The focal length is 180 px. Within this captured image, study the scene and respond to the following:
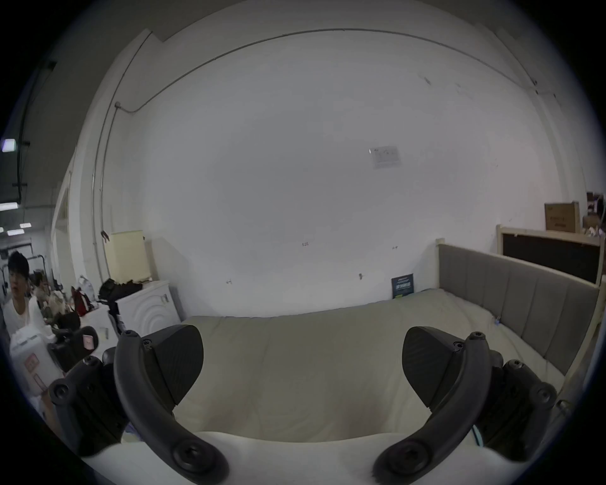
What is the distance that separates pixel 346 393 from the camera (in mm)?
457

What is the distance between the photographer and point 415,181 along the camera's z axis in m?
1.06

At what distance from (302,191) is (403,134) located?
34.76 inches

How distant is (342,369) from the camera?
0.58 metres

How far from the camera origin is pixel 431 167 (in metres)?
1.03

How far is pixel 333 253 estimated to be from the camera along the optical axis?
3.892 feet

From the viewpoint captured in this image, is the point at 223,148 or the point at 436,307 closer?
the point at 436,307

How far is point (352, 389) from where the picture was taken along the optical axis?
0.47m

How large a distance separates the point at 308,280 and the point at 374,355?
2.284 feet

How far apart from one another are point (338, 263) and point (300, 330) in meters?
0.50

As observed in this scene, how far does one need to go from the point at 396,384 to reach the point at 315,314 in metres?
0.74

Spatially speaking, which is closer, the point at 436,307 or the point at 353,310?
the point at 436,307

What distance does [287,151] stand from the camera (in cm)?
116.0

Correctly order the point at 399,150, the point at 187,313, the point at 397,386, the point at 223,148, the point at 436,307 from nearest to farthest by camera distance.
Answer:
the point at 397,386
the point at 436,307
the point at 399,150
the point at 223,148
the point at 187,313

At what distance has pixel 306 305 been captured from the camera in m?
1.24

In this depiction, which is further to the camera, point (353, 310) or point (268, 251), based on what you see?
point (268, 251)

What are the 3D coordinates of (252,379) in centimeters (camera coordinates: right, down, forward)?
(-21.0, 56.4, 58.4)

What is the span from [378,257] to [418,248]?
32.0cm

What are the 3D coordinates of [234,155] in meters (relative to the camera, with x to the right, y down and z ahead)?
(-0.526, -0.669, 1.210)

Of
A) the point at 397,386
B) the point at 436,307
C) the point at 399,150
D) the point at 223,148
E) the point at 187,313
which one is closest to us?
the point at 397,386

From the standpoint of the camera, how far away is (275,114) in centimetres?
114.2

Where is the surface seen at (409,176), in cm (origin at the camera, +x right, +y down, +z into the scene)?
(74.7, -46.8, 106.5)

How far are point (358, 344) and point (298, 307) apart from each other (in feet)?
1.99
